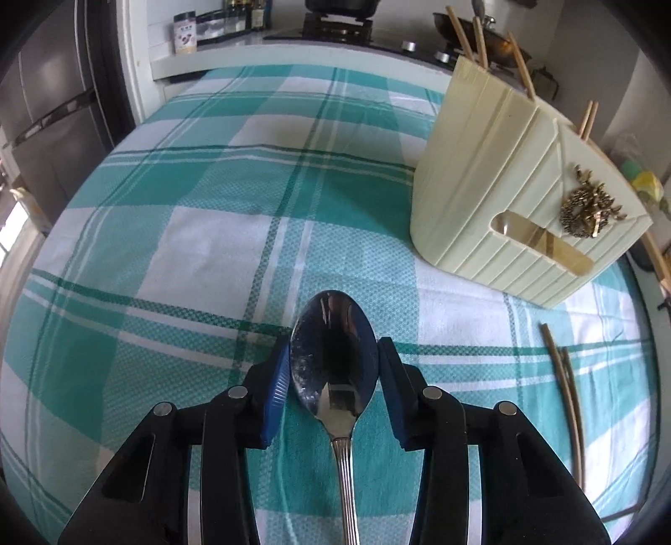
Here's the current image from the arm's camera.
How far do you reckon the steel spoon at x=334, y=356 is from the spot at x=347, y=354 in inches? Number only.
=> 0.2
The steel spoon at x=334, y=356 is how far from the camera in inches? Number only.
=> 3.9
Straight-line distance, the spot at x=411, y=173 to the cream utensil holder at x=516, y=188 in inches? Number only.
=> 5.4
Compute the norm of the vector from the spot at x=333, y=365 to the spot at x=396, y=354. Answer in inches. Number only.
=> 1.0
